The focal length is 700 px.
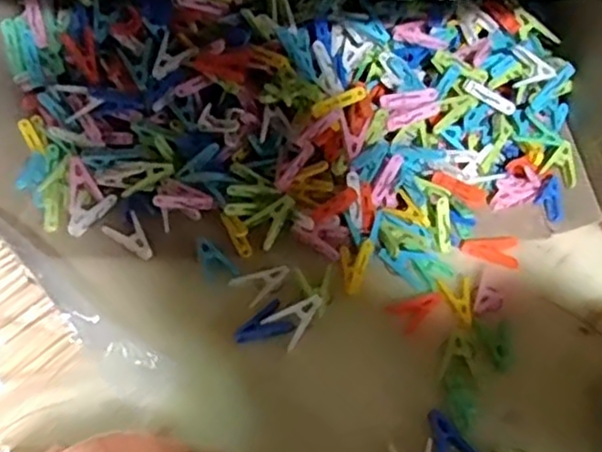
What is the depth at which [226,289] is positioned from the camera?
2.086 feet

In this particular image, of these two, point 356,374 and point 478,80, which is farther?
point 478,80

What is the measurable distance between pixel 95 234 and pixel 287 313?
211 millimetres

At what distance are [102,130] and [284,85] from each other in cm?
19.3

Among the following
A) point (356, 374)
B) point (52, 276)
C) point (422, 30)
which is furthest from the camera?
point (422, 30)

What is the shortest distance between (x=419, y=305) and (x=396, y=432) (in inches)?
4.97

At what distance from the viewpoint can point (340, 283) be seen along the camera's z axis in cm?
64.7

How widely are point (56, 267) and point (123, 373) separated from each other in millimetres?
145

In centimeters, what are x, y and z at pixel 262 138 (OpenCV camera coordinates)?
(-3.9, -8.9, 71.7)

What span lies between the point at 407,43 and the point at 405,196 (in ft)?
0.526

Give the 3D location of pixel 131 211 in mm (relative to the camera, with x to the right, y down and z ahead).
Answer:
(-167, -14, 694)

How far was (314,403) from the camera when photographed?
22.46 inches

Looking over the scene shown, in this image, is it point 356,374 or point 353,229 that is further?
point 353,229

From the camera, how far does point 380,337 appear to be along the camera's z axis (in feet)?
2.024

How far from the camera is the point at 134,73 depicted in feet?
2.328

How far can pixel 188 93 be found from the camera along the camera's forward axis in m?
0.726

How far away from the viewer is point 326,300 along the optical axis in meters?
0.637

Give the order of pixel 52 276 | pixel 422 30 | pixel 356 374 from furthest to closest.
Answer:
pixel 422 30 > pixel 52 276 > pixel 356 374

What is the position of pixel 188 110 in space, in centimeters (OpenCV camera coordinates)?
(-11.6, -11.9, 72.8)

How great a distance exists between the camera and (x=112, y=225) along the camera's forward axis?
685mm

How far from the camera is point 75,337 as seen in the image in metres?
0.568

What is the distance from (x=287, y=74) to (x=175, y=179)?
0.153 m
